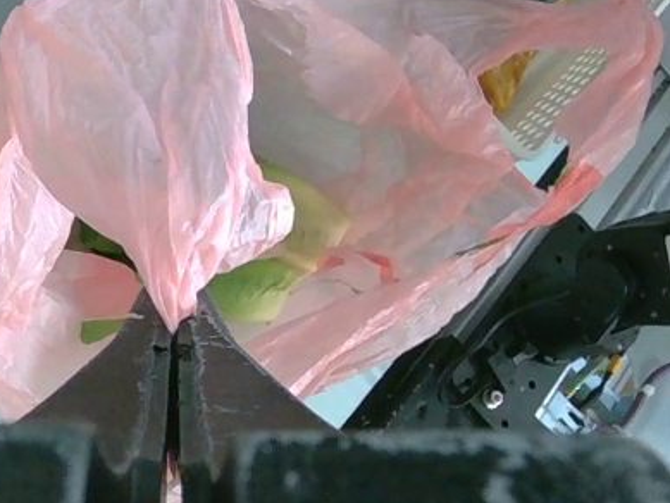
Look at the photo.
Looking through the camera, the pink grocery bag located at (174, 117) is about 0.13 m away.
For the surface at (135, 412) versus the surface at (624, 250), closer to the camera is the surface at (135, 412).
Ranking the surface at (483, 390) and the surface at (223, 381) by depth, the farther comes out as the surface at (483, 390).
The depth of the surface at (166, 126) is 0.13 m.
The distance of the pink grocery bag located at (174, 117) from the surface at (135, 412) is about 0.07 m.
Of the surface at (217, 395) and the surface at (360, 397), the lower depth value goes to the surface at (217, 395).
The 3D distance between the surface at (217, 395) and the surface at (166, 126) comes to 0.06 m.
